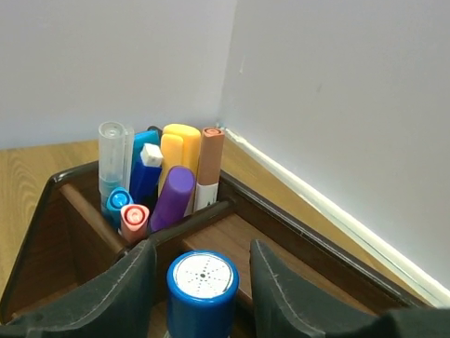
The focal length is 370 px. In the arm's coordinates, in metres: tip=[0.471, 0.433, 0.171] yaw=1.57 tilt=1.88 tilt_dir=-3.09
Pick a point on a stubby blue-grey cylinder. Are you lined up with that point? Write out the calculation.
Stubby blue-grey cylinder: pixel (200, 315)
Spot straight below the gripper: (201, 248)
Error right in the picture ≈ 0.001 m
Error up in the picture ≈ -0.029 m
Picture right, in the arm's axes = (cos(yaw), sin(yaw)) = (cos(1.57), sin(1.57)) = (0.001, 1.000)
Picture up, in the arm's axes = (-sin(yaw), cos(yaw)) = (-1.000, 0.001)
Move = error right × picture right + error up × picture up = 0.001 × (0.001, 1.000) + (-0.029) × (-1.000, 0.001) = (0.029, 0.001) m
Target = tip + move = (0.471, 0.433) + (0.029, 0.001) = (0.500, 0.434) m
Distance to move = √(0.029² + 0.001²) = 0.029 m
Lined up (within 0.02 m)? 0.029 ≥ 0.02, so no
